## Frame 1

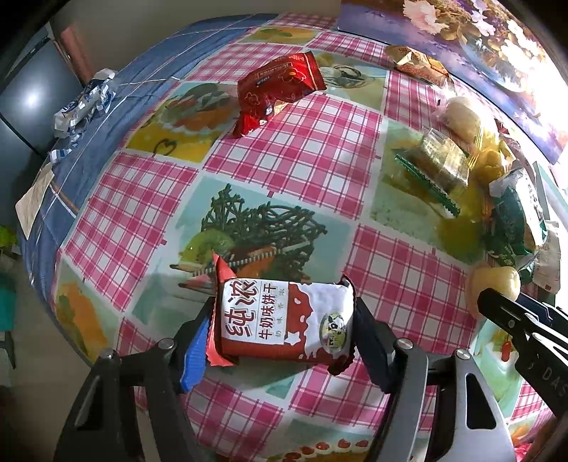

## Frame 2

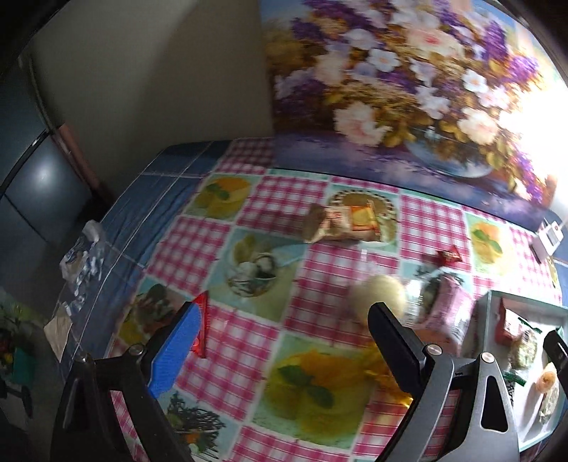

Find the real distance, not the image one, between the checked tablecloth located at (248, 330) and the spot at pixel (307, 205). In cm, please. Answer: 20.5 centimetres
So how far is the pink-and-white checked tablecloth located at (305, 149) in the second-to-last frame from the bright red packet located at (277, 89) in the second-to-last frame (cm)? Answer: 5.3 centimetres
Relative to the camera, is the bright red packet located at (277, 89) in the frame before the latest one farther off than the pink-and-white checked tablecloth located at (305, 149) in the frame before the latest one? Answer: no
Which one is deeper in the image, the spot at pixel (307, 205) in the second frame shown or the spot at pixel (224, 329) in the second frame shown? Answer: the spot at pixel (307, 205) in the second frame shown
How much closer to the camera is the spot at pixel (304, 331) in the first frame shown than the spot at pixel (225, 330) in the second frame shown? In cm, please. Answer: 15.3 centimetres
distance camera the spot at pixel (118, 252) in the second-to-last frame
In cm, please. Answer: 14.0 centimetres
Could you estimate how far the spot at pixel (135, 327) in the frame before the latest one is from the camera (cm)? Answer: 12.2 centimetres
